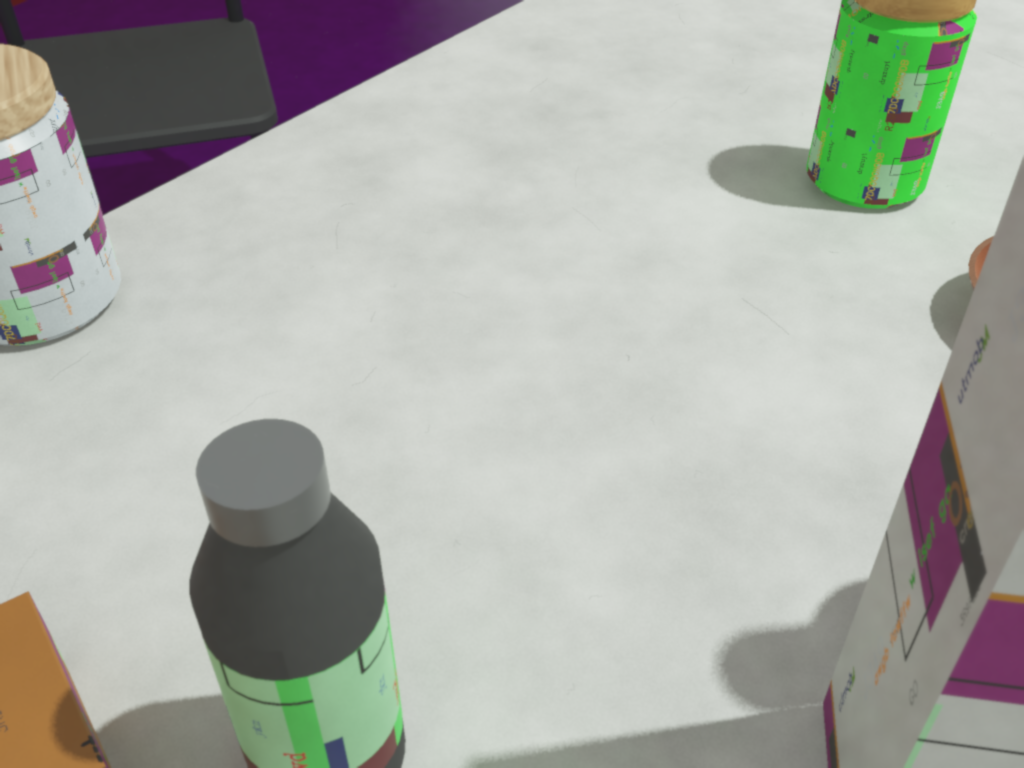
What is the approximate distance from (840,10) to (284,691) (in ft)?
1.456

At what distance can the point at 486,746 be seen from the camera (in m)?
0.333

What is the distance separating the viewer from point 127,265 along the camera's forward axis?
0.534 metres

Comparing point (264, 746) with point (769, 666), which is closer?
point (264, 746)

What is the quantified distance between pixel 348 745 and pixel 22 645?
0.110 metres

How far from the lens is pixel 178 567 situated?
38.7 cm

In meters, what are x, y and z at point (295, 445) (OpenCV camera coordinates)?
(-0.052, 0.015, 0.248)

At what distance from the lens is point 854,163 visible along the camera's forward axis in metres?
0.554

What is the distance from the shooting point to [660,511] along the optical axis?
407mm

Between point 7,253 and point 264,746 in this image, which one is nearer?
point 264,746

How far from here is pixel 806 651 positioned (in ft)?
1.178

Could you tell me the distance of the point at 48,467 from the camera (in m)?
0.426

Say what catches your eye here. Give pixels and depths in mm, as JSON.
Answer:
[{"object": "bottle", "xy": [293, 606], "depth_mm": 250}]

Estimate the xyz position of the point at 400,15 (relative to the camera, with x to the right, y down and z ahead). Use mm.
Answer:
(-331, -1095, 3056)

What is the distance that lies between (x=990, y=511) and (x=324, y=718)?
6.86 inches

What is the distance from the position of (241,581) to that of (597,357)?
260 mm

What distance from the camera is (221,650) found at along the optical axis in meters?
0.259

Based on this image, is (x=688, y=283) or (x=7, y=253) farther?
(x=688, y=283)
